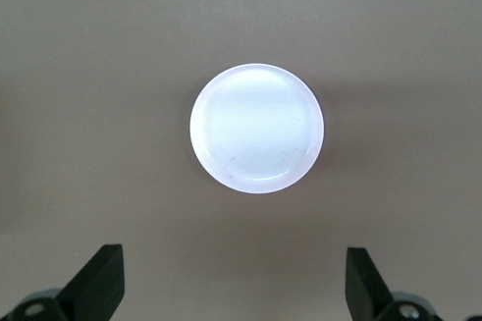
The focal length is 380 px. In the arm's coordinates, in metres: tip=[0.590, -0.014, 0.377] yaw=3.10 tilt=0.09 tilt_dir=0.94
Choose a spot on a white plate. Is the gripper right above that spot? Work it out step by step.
White plate: at (255, 126)
Going straight down, the gripper lands at: (266, 111)
Error right in the picture ≈ -0.015 m
Error up in the picture ≈ -0.022 m
Picture right, in the arm's axes = (cos(yaw), sin(yaw)) = (cos(3.10), sin(3.10)) = (-0.999, 0.042)
Picture up, in the arm's axes = (-sin(yaw), cos(yaw)) = (-0.042, -0.999)
Move = error right × picture right + error up × picture up = -0.015 × (-0.999, 0.042) + (-0.022) × (-0.042, -0.999) = (0.016, 0.021) m
Goal = tip + move = (0.590, -0.014) + (0.016, 0.021) = (0.606, 0.007) m
Distance to move = √(0.016² + 0.021²) = 0.026 m
Lined up (within 0.02 m)? 0.026 ≥ 0.02, so no
